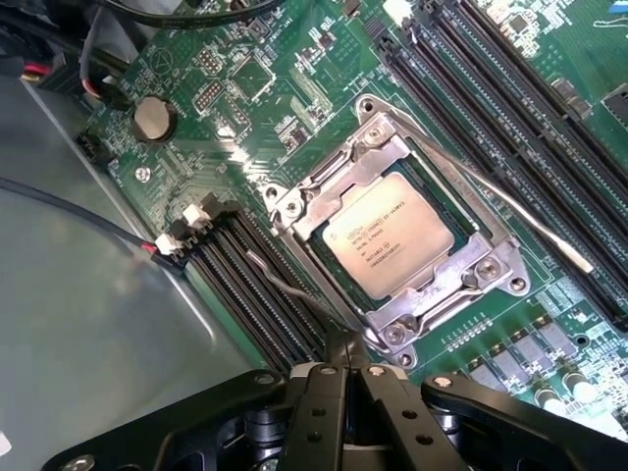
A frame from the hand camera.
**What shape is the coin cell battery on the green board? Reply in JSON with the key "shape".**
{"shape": "round"}

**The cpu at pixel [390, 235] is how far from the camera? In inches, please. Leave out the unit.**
6.1

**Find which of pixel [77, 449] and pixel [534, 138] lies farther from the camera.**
pixel [534, 138]

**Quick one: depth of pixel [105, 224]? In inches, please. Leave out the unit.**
6.8

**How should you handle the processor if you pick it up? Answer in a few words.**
Gently, by its edges

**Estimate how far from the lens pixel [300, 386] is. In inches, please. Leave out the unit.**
4.4

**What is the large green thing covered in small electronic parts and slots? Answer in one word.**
Motherboard

